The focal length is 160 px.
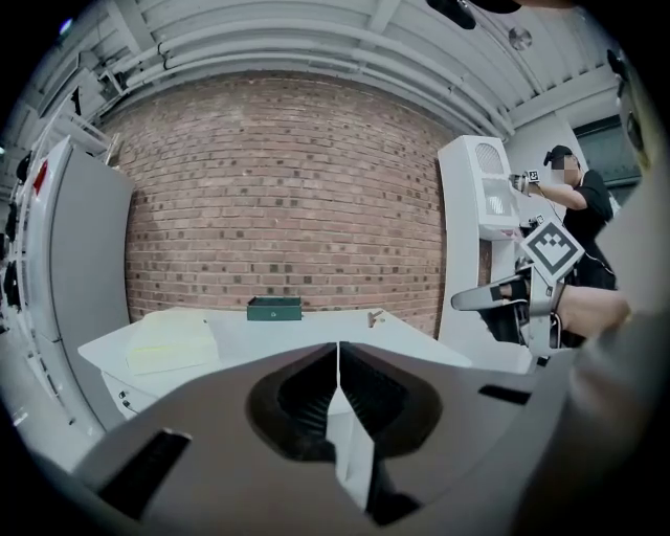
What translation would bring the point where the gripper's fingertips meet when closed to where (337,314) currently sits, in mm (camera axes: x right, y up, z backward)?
(3, -199, -689)

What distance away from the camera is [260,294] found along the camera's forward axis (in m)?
0.785

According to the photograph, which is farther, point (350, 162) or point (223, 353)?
point (350, 162)

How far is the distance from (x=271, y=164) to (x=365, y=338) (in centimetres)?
98.5

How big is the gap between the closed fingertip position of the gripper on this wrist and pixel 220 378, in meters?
0.083

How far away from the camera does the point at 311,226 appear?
0.839 meters

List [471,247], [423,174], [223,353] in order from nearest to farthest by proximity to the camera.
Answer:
[223,353]
[471,247]
[423,174]

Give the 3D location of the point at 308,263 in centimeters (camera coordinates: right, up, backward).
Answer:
(-14.7, 1.5, -84.3)

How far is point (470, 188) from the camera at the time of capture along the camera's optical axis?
0.767 m

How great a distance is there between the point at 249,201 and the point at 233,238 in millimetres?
213

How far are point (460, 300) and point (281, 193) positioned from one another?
34.90 inches

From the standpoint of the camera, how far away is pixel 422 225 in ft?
3.334

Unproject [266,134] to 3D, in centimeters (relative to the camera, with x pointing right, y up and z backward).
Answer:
(-41.6, 79.3, -74.3)

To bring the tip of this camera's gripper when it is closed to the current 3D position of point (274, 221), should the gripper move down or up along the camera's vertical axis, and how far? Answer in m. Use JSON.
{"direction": "up", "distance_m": 0.291}

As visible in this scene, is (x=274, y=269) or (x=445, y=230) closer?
(x=274, y=269)

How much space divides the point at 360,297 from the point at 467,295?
741mm

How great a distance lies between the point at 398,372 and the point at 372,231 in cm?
92.0

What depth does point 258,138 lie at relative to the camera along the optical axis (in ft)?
2.405

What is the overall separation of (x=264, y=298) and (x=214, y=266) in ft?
1.079

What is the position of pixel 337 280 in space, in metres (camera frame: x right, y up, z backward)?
(0.011, -0.079, -0.885)

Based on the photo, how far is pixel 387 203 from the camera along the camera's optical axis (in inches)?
37.16

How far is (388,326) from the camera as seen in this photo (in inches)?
25.63

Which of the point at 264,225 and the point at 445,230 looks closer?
the point at 264,225

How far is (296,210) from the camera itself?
0.816m

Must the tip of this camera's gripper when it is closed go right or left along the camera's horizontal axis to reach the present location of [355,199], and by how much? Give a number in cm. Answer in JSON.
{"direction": "right", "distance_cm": 10.9}

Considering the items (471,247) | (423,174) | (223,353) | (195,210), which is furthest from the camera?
(423,174)

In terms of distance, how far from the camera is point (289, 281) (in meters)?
0.821
